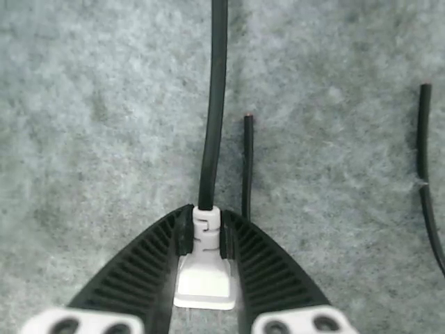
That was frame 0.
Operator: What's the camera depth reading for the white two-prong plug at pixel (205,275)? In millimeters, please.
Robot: About 126 millimeters.
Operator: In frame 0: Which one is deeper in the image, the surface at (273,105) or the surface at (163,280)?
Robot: The surface at (273,105).
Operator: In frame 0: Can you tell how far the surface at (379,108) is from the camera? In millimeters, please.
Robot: About 127 millimeters.
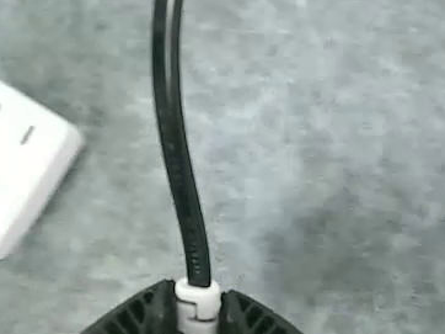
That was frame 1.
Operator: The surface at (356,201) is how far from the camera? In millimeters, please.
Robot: About 193 millimeters.
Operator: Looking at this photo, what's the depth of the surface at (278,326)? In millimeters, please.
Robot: About 114 millimeters.
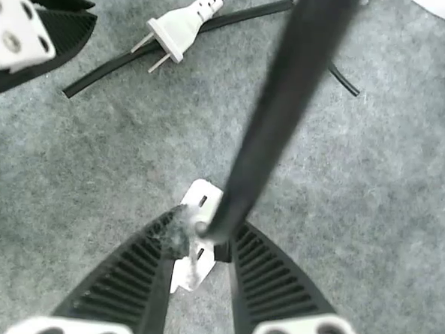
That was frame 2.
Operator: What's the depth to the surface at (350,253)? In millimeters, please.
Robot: About 188 millimeters.
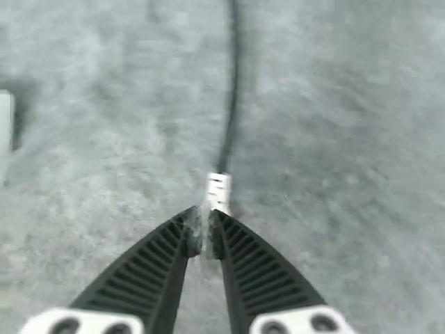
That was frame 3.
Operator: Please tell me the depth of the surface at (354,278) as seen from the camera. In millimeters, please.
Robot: About 177 millimeters.
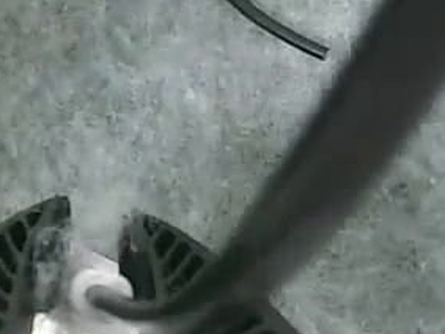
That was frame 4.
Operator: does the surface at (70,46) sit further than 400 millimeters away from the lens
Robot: No.
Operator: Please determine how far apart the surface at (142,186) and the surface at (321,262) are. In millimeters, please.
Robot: About 46 millimeters.
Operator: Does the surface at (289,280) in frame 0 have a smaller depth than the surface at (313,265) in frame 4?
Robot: Yes.
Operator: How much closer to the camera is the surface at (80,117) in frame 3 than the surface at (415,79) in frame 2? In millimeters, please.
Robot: 28 millimeters.
